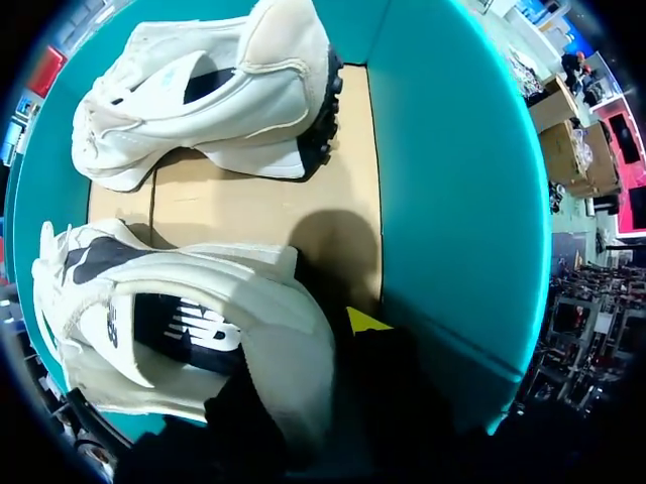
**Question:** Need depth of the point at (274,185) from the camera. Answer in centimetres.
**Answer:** 16.1 centimetres

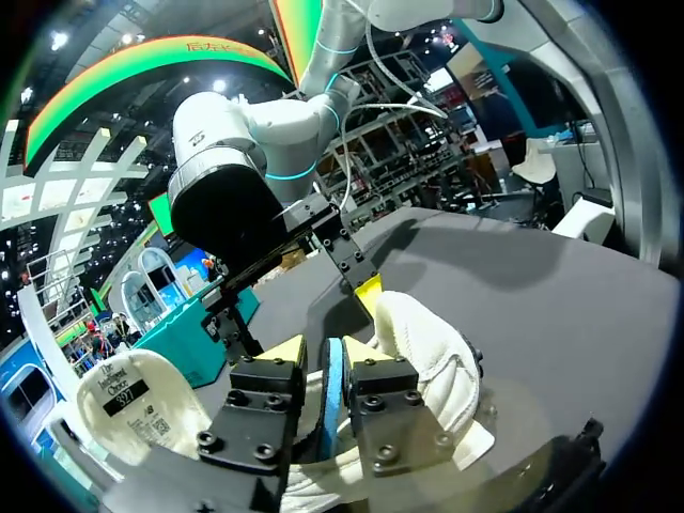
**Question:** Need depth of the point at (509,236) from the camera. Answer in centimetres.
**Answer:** 27.3 centimetres

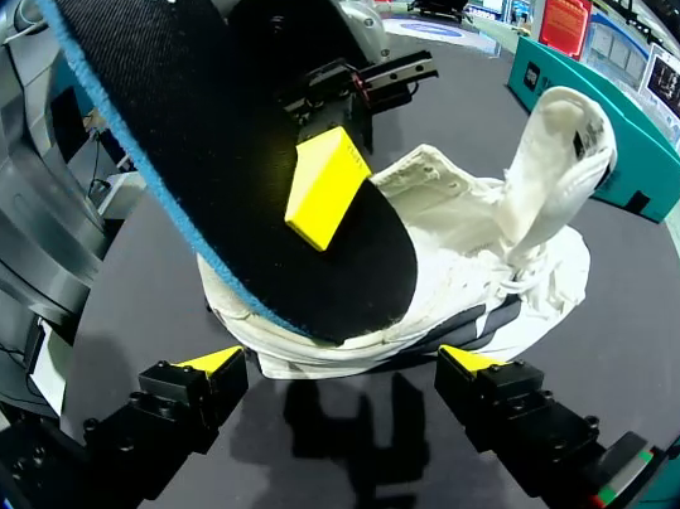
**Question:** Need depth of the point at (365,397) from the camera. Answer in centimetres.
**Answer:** 16.6 centimetres

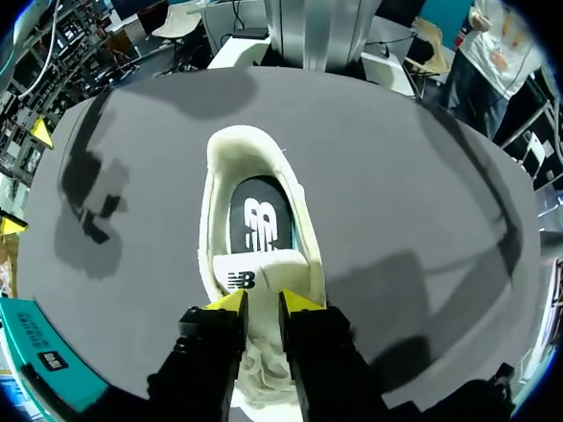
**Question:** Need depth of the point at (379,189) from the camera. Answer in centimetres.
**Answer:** 23.1 centimetres

